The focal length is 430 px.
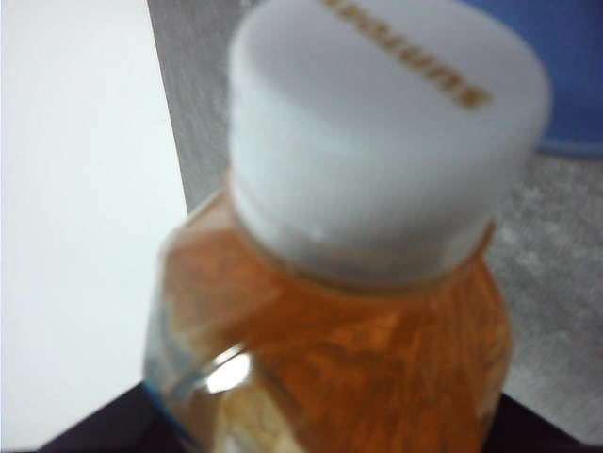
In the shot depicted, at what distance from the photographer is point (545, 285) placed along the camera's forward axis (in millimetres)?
216

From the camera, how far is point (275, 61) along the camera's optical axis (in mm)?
228

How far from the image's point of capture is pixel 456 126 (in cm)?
20.9

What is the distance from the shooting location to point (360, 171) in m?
0.228

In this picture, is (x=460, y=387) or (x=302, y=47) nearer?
(x=460, y=387)

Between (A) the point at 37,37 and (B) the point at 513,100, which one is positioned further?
(A) the point at 37,37

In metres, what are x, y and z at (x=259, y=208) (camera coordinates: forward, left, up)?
(0.271, 0.031, 0.012)

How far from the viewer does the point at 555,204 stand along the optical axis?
0.195 meters

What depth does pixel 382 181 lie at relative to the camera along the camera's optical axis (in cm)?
23.5

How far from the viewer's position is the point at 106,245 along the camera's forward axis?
69.0cm

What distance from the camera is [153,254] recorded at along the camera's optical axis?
77.0 centimetres

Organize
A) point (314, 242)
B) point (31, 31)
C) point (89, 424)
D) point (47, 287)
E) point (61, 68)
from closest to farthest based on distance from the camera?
point (89, 424) < point (314, 242) < point (31, 31) < point (61, 68) < point (47, 287)

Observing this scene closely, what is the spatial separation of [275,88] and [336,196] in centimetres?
6.6

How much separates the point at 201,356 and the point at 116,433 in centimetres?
2.8

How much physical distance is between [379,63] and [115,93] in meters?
0.447

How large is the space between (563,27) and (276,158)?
0.468ft

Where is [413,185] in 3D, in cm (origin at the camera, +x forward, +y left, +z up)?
(23.5, -5.8, 2.3)
